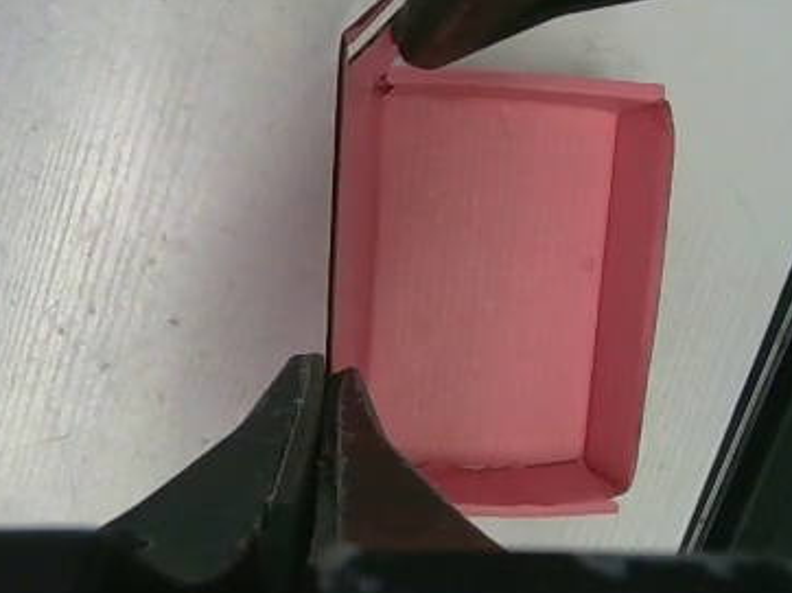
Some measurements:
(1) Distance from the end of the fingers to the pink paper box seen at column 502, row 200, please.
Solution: 13.6 cm.
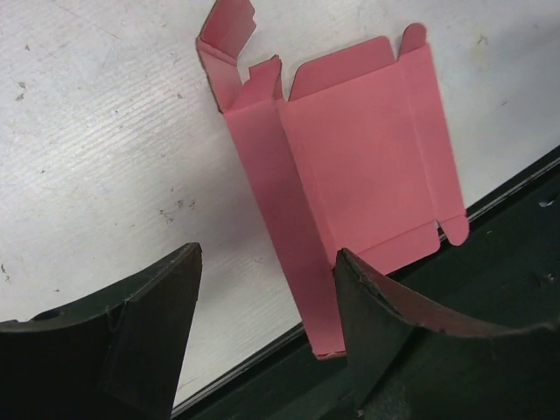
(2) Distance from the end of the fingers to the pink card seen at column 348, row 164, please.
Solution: 11.2 cm.
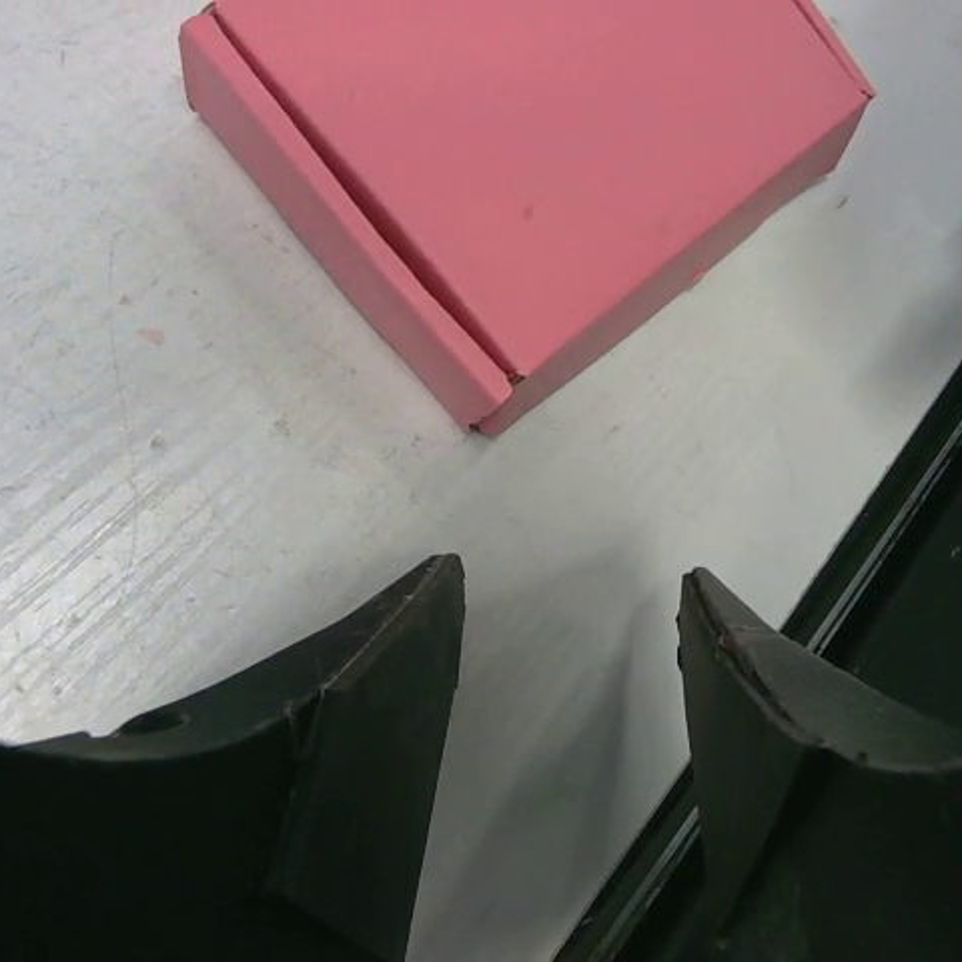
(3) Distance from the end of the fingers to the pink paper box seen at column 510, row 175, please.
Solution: 7.5 cm.
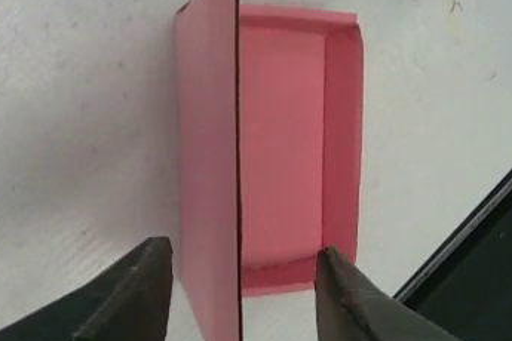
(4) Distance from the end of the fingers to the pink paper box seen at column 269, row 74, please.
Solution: 15.0 cm.
